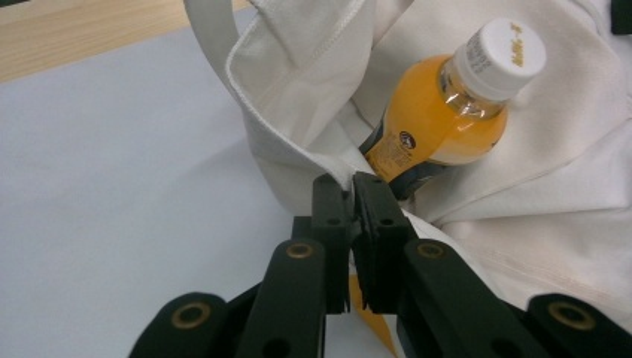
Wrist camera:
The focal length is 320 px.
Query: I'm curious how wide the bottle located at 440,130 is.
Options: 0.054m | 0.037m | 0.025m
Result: 0.054m
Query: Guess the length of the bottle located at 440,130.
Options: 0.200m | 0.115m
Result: 0.115m
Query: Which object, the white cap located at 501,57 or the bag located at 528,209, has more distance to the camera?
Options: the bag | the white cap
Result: the bag
